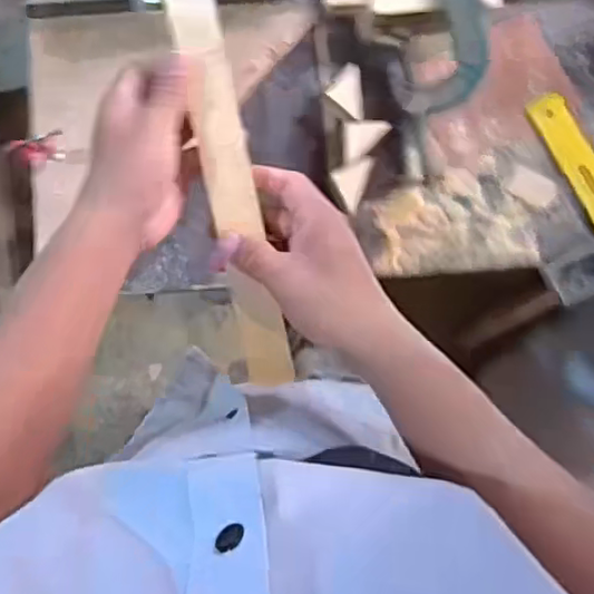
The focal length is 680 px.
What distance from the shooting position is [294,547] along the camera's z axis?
0.955 ft

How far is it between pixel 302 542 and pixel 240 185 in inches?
10.02

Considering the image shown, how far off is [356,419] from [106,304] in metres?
0.217

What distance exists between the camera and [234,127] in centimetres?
47.0

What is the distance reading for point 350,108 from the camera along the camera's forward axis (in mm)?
678

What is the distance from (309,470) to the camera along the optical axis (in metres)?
0.340

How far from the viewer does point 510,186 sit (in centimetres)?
72.6

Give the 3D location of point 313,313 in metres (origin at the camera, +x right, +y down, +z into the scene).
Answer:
(0.008, 0.008, 0.452)

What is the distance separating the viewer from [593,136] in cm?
73.2

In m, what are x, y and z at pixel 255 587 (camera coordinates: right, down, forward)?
(-0.018, 0.107, 0.271)

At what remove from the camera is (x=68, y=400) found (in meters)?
0.422

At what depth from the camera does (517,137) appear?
722mm

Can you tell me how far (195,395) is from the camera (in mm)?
551

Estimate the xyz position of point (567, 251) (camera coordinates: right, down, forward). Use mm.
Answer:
(260, -51, 722)
